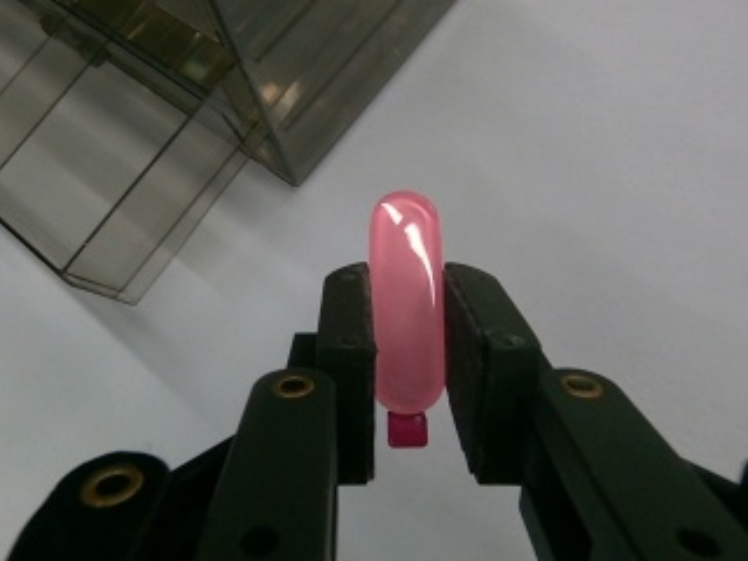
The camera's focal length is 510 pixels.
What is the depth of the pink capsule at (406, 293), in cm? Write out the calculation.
True span ≈ 4.4 cm
Edge pixels: (403, 192), (412, 444)
Span in pixels = √((412 − 403)² + (444 − 192)²) = 252 px
Distance from the camera = focal length × true span ÷ span in pixels = 510 × 4.4 ÷ 252 = 8.9 cm
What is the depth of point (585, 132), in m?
0.198
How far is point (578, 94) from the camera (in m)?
0.203
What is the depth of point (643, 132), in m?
0.196
